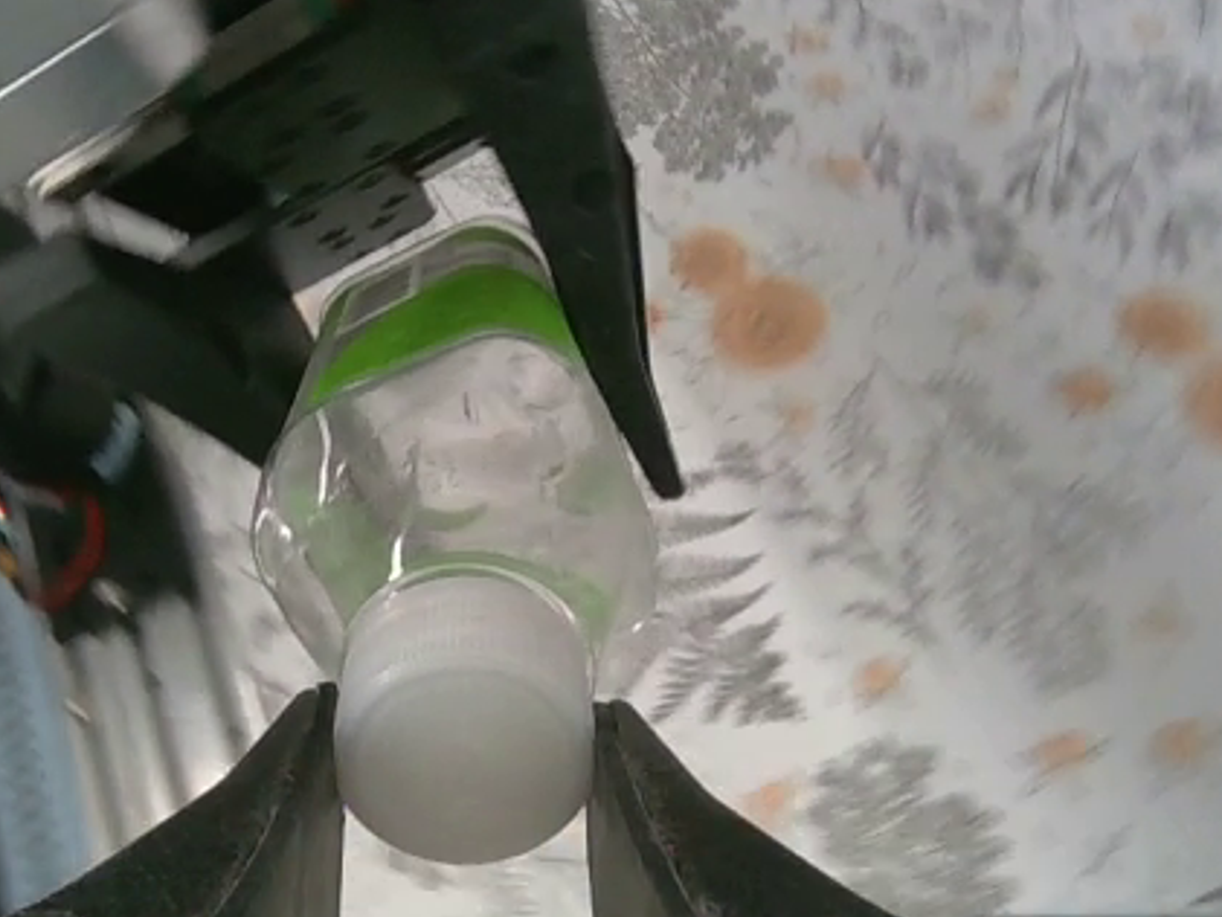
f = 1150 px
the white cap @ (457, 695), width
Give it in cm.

Close to 3.0 centimetres.

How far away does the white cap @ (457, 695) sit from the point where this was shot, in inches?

It's about 5.2 inches away.

